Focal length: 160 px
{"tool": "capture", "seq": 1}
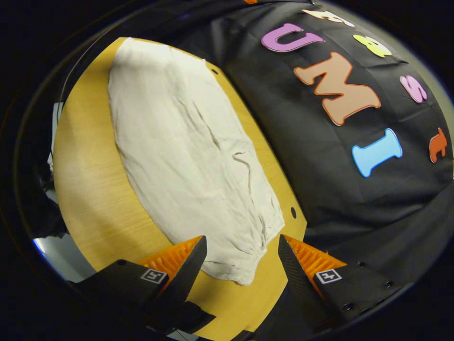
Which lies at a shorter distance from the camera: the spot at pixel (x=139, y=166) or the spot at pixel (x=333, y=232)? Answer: the spot at pixel (x=139, y=166)
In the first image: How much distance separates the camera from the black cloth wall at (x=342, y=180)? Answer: 54.2 cm
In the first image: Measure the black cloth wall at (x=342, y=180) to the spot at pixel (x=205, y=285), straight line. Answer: 69.0 cm
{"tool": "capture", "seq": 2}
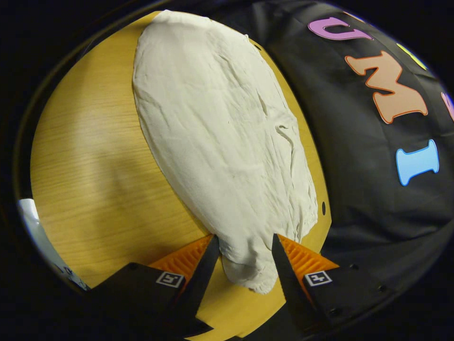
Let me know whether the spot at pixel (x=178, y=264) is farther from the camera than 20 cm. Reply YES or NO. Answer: NO
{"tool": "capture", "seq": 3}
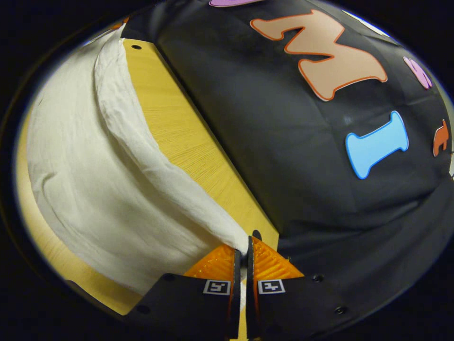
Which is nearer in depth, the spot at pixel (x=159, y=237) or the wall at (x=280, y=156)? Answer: the spot at pixel (x=159, y=237)
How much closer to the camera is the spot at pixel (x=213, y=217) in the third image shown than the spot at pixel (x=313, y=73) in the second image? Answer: 37.9 cm
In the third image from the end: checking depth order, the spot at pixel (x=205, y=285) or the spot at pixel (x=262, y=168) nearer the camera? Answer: the spot at pixel (x=205, y=285)
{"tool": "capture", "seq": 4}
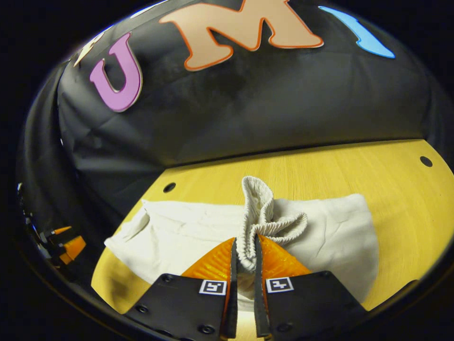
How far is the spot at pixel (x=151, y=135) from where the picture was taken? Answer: 47.5 cm
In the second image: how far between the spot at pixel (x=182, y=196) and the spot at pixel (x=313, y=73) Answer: 79.7 cm
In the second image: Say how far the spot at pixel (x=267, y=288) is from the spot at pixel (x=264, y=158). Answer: 23.4 cm
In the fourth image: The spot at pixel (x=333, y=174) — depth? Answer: 28.4 cm
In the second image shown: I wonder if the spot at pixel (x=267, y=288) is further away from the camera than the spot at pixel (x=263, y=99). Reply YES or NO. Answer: NO
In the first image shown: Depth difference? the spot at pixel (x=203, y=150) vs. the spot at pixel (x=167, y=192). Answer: 9.4 cm
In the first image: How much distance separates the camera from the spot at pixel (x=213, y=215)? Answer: 26.4 cm
